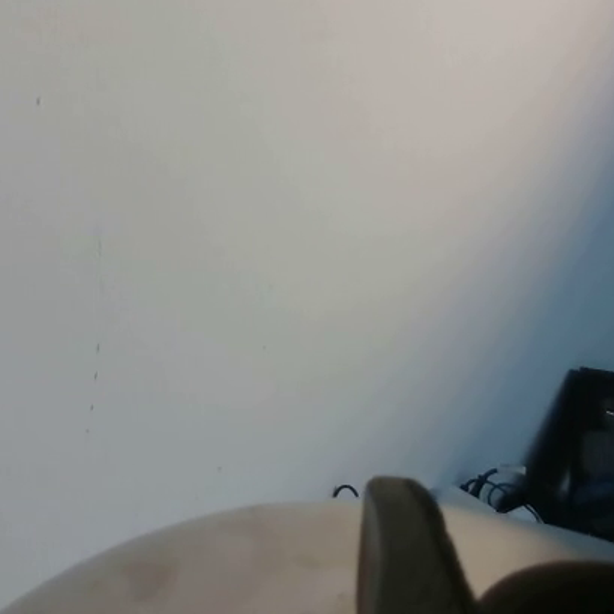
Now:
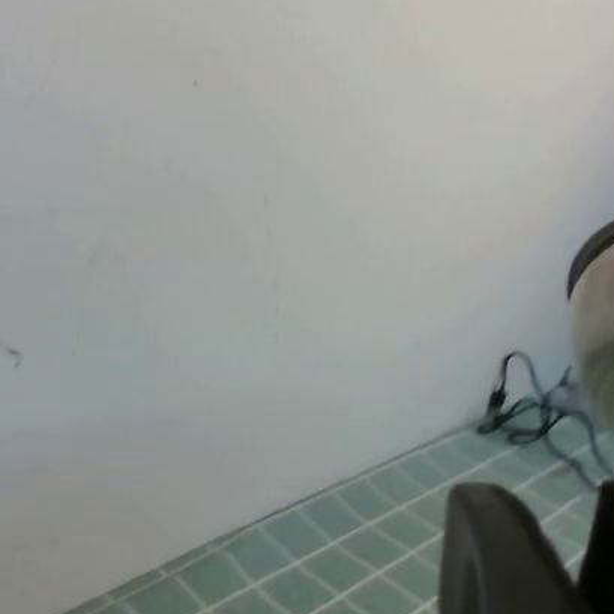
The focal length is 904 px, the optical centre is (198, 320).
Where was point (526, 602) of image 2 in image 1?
on the gripper
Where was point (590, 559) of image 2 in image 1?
on the gripper
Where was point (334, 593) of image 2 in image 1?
out of view
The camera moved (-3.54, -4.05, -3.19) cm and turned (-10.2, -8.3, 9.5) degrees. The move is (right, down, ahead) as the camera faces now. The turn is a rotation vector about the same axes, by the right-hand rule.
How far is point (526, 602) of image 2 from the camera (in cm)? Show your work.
Same point in image 1: it moves with the camera, so can't triangulate
Depth by eye ~ 8.2 cm
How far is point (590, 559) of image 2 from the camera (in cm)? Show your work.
Same point in image 1: it moves with the camera, so can't triangulate
Depth by eye ~ 11.3 cm
